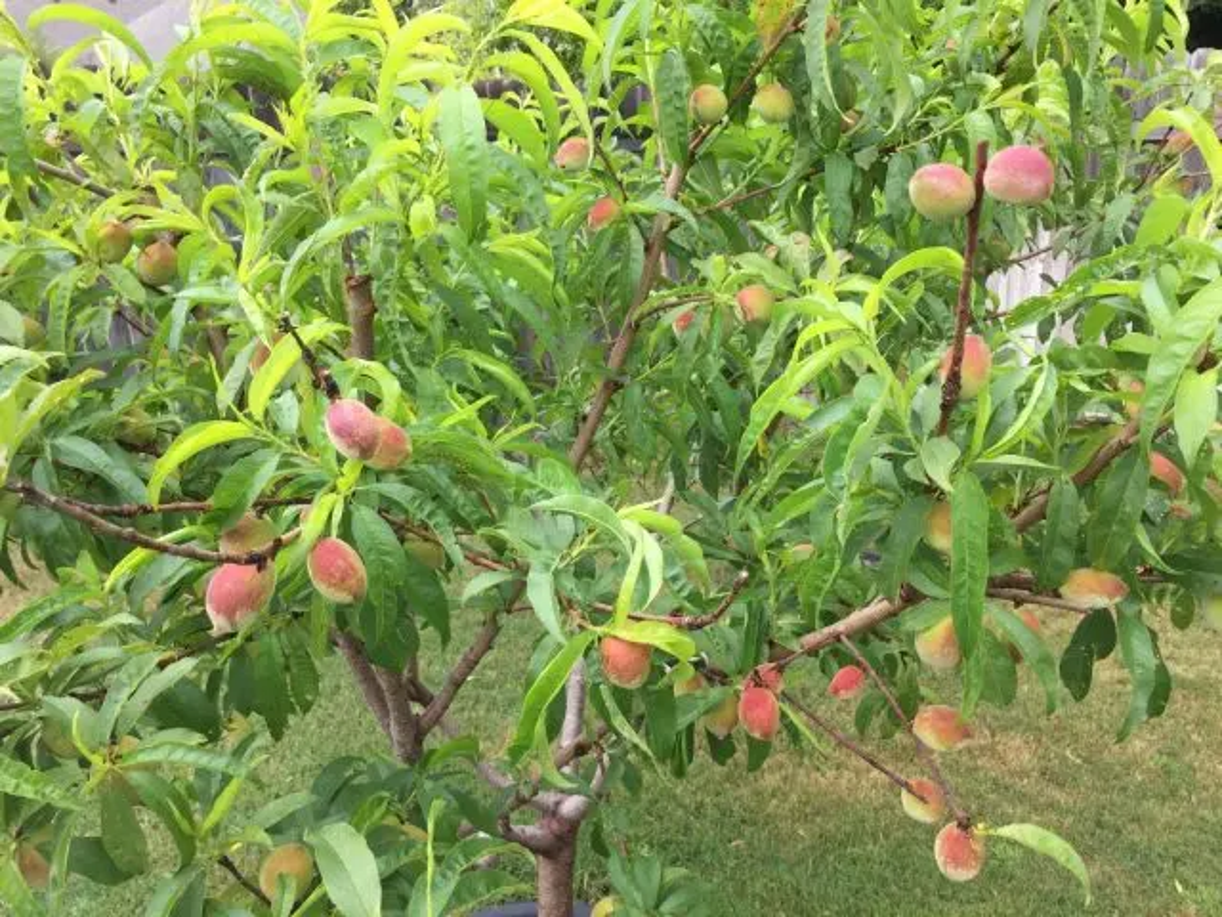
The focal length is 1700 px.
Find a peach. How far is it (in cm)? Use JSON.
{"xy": [1020, 176], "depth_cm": 116.0}
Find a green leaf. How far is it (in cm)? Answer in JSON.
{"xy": [969, 560], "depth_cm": 107.0}
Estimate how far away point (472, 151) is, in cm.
115.9
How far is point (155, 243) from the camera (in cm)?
151.1
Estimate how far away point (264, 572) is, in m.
1.193
